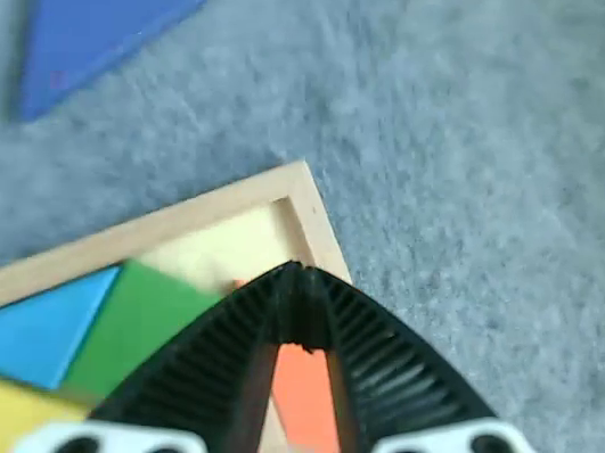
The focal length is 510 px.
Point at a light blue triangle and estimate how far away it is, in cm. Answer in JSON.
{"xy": [29, 339], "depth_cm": 13.2}
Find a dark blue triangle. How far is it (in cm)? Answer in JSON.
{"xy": [97, 14], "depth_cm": 14.7}
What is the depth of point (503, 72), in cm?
19.6
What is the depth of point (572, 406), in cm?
18.8
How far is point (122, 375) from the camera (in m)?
0.137
